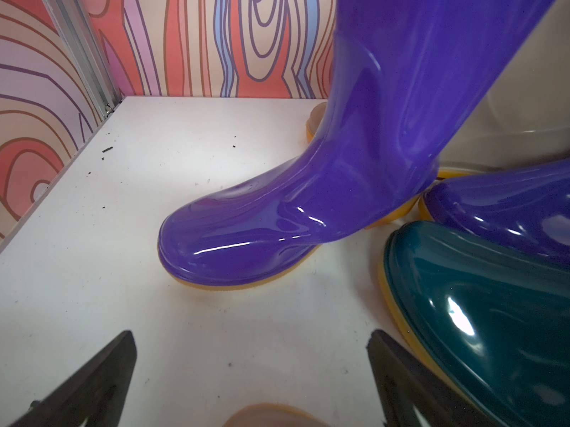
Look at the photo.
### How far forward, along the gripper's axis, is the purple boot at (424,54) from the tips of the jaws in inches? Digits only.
1.8

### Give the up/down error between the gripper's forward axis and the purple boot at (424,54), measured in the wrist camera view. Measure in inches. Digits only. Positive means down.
-3.8

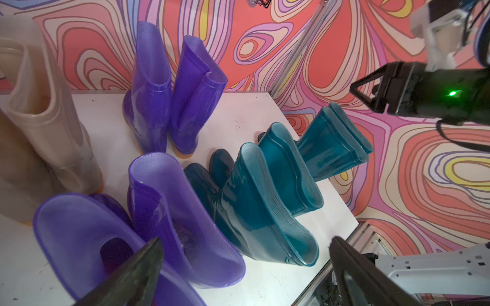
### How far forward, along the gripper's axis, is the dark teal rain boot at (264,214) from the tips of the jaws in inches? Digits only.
4.1

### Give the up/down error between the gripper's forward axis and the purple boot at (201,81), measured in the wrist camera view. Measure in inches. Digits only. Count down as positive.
-1.9

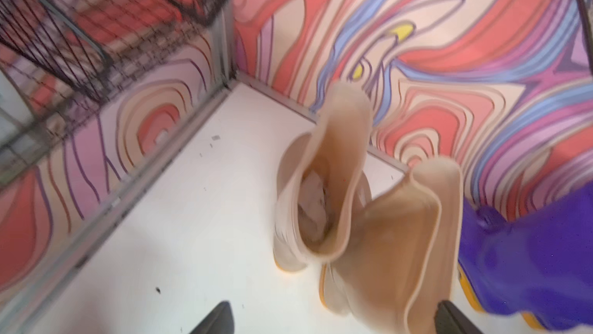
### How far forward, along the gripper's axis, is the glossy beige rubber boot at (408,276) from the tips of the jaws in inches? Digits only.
3.6

